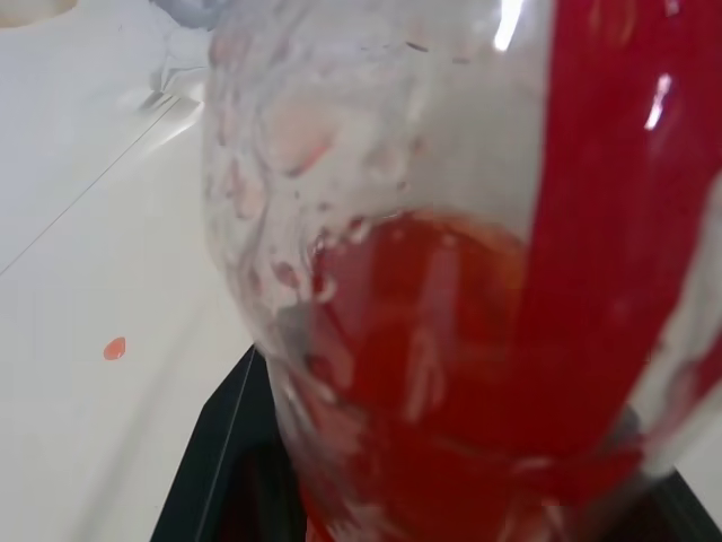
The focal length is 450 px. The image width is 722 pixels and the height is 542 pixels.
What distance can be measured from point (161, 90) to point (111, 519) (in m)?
0.33

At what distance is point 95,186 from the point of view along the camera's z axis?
0.29m

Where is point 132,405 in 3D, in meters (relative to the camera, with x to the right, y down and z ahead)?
(-0.091, 0.054, 0.176)

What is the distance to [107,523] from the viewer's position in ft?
0.48

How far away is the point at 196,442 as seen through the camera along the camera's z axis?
64 mm

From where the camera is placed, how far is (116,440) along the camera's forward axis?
16.6cm

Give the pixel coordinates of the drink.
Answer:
(451, 338)

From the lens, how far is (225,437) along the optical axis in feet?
0.21

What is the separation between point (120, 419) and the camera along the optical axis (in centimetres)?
17.2

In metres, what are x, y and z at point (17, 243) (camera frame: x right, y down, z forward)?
(-0.203, -0.017, 0.260)

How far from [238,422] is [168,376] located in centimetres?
13.6

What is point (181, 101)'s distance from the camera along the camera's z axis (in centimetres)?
34.4

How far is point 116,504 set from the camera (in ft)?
0.49
